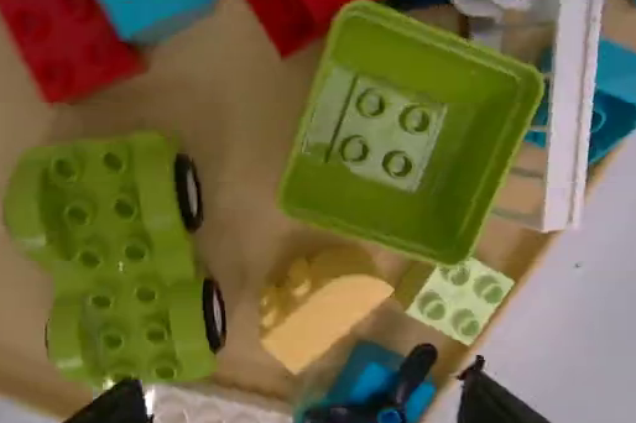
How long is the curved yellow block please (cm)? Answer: 5.1
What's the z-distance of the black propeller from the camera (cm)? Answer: 18.9
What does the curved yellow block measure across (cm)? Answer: 3.2
